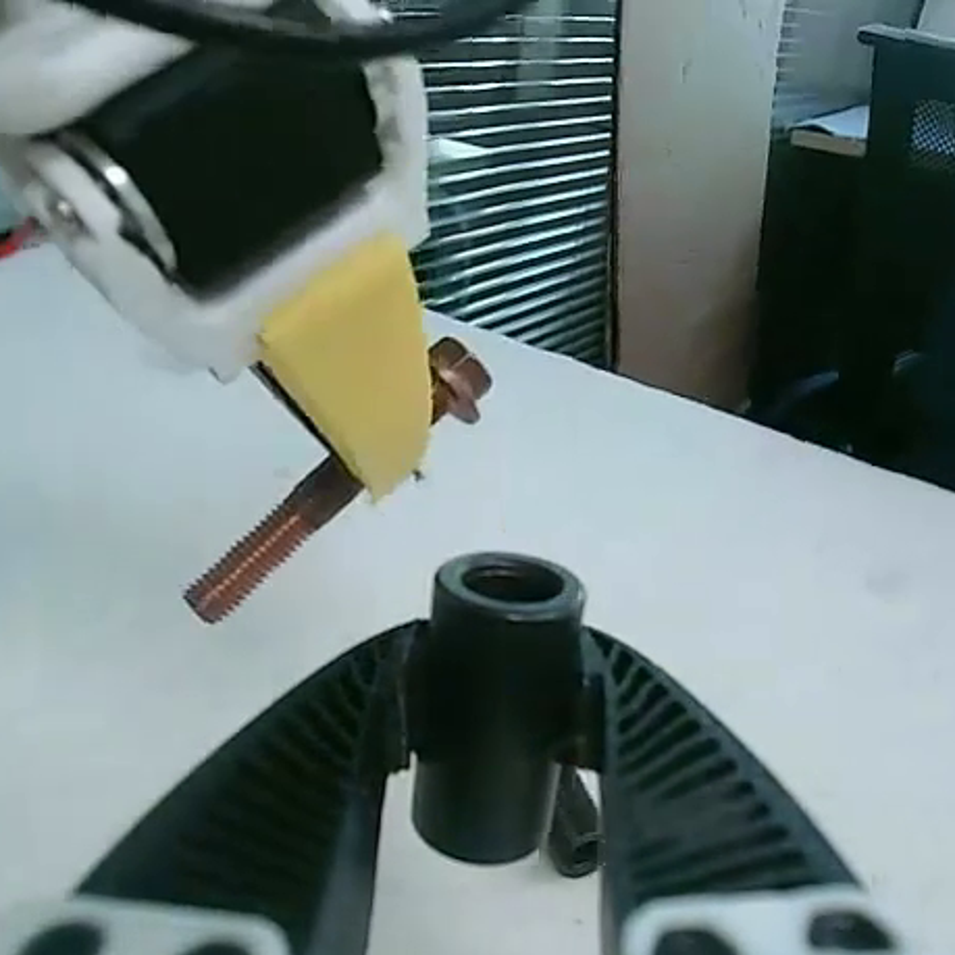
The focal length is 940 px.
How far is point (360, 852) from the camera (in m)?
0.100
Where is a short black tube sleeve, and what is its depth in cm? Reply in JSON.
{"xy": [502, 716], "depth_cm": 12.4}
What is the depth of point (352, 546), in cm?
39.3
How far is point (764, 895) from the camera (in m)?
0.084
